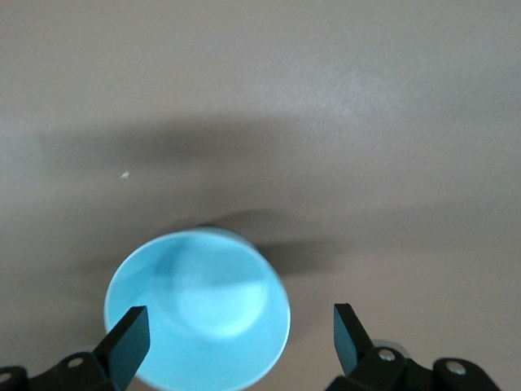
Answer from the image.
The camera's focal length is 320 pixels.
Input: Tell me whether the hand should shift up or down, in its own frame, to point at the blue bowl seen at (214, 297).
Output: Down.
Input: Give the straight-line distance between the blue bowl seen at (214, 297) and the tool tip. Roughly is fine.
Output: 10 cm.
